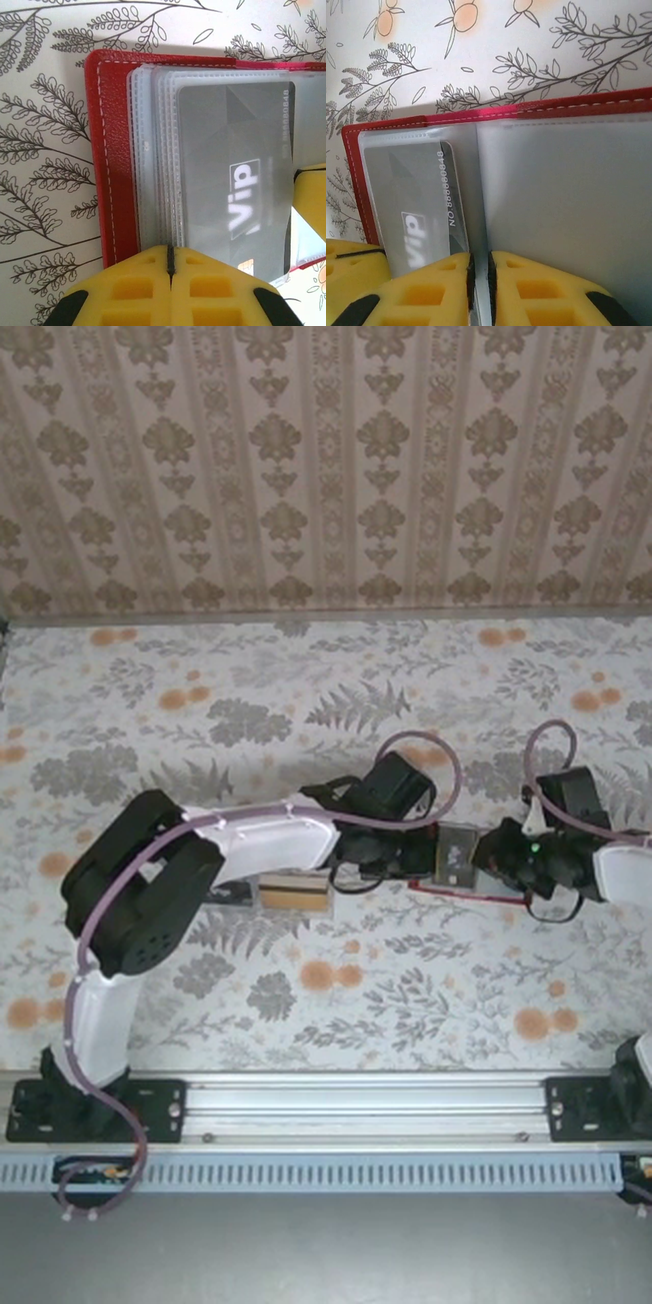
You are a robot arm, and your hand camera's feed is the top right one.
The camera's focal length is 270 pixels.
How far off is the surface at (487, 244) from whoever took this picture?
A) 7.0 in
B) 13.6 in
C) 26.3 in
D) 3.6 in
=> D)
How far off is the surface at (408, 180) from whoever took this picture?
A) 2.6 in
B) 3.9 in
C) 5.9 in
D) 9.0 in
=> B)
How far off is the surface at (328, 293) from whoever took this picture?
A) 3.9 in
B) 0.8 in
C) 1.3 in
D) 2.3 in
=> A)
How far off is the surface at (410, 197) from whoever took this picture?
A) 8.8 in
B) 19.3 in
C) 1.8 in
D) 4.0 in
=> D)
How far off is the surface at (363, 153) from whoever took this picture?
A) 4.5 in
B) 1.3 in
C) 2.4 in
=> A)
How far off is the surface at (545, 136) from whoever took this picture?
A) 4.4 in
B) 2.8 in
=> B)
